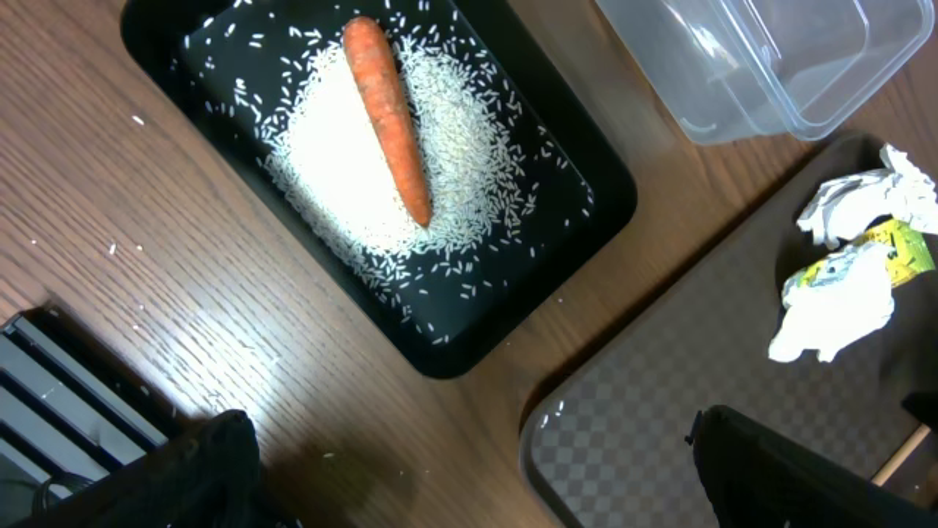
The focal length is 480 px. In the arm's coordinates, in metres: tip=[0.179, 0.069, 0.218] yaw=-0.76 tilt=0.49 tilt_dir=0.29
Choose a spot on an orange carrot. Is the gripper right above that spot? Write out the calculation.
Orange carrot: at (370, 56)
Where the gripper would land: (382, 303)
Error right in the picture ≈ -0.010 m
Error up in the picture ≈ 0.149 m
Picture right, in the arm's axes = (cos(yaw), sin(yaw)) = (cos(-0.76), sin(-0.76)) = (0.725, -0.689)
Picture up, in the arm's axes = (-sin(yaw), cos(yaw)) = (0.689, 0.725)
Move = error right × picture right + error up × picture up = -0.010 × (0.725, -0.689) + 0.149 × (0.689, 0.725) = (0.095, 0.115) m
New position = tip + move = (0.179, 0.069) + (0.095, 0.115) = (0.274, 0.184) m
Distance to move = √(0.095² + 0.115²) = 0.149 m
Lined up (within 0.02 m)? 0.149 ≥ 0.02, so no
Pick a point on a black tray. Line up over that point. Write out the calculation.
Black tray: at (591, 185)
Where the gripper would land: (382, 303)
Error right in the picture ≈ 0.148 m
Error up in the picture ≈ 0.083 m
Picture right, in the arm's axes = (cos(yaw), sin(yaw)) = (cos(-0.76), sin(-0.76)) = (0.725, -0.689)
Picture up, in the arm's axes = (-sin(yaw), cos(yaw)) = (0.689, 0.725)
Move = error right × picture right + error up × picture up = 0.148 × (0.725, -0.689) + 0.083 × (0.689, 0.725) = (0.164, -0.042) m
New position = tip + move = (0.179, 0.069) + (0.164, -0.042) = (0.343, 0.027) m
Distance to move = √(0.164² + (-0.042)²) = 0.169 m
Lined up before the move (within 0.02 m)? 0.169 ≥ 0.02, so no
